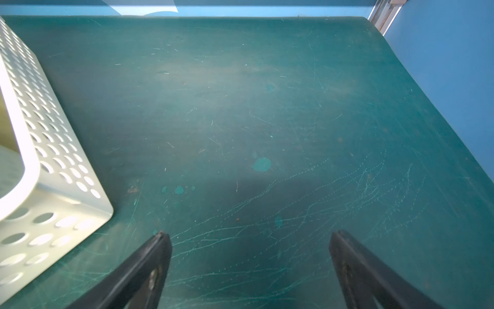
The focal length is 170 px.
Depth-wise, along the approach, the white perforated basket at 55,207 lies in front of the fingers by 0.02 m.
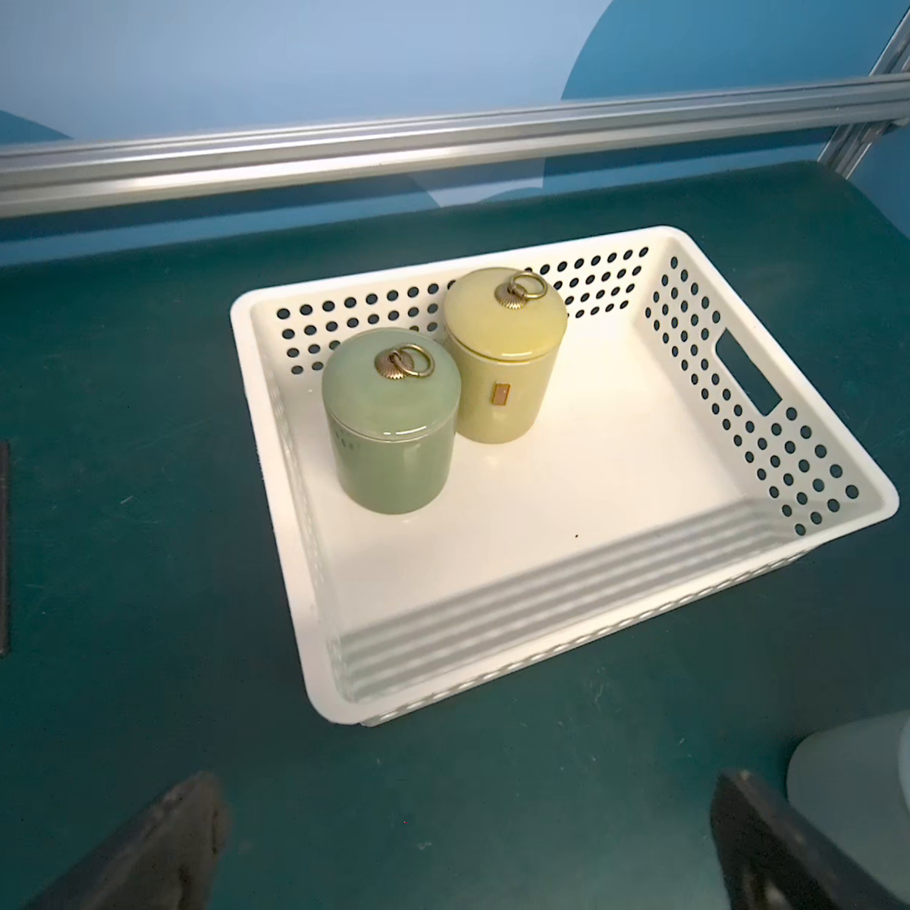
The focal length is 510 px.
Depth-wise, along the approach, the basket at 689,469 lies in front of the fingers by 0.29 m.
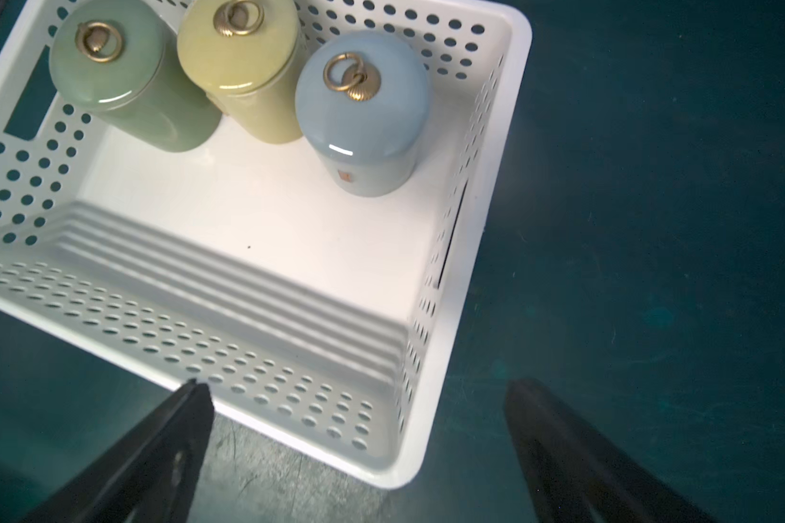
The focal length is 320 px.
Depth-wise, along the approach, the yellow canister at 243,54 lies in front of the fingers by 0.15 m.
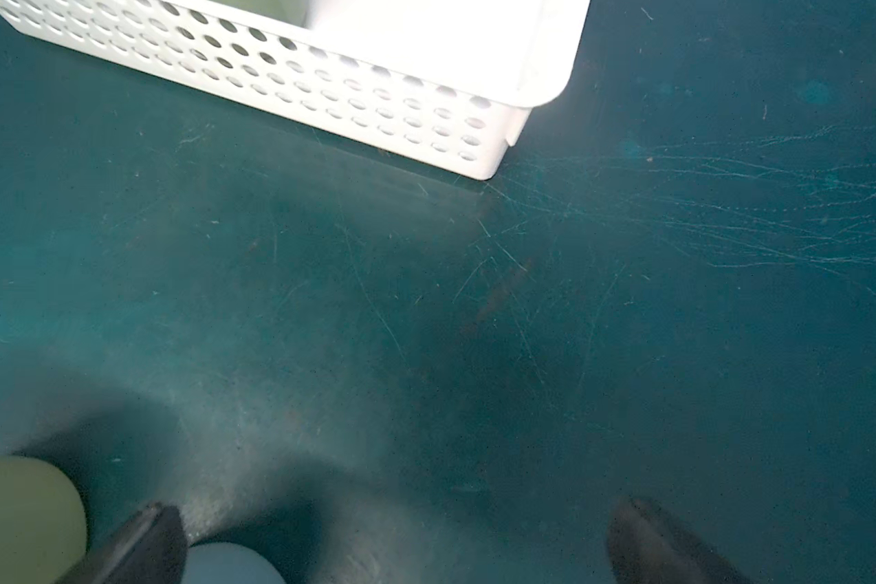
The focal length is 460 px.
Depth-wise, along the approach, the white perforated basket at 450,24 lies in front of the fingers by 0.27 m.
